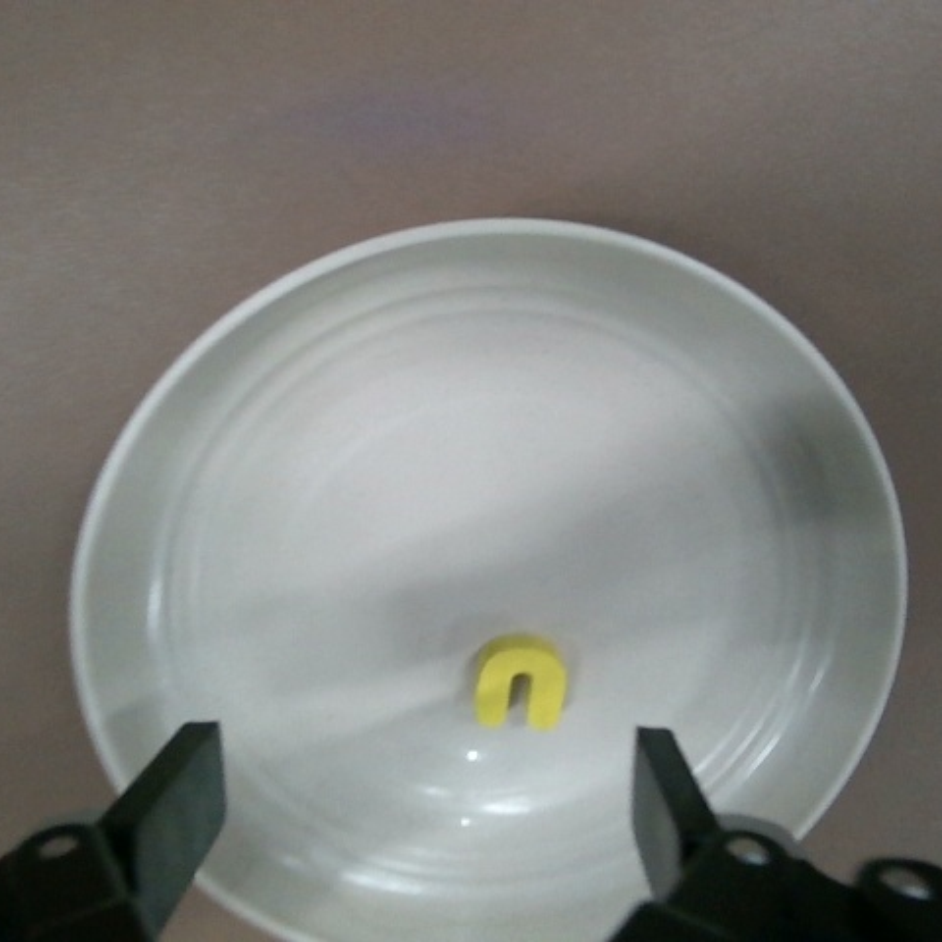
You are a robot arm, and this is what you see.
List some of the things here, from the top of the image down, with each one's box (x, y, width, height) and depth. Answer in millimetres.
1. white plate: [73, 220, 832, 722], 192 mm
2. yellow arch-shaped piece: [475, 634, 92, 96], 200 mm

